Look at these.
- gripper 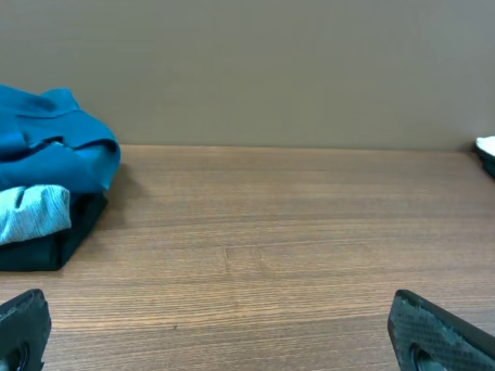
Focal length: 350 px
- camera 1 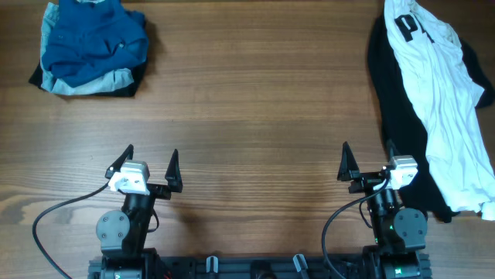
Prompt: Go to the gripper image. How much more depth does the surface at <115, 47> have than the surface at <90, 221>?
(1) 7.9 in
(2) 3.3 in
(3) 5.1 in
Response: (3)

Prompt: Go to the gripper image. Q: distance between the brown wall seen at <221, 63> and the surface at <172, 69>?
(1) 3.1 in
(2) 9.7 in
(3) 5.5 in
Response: (1)

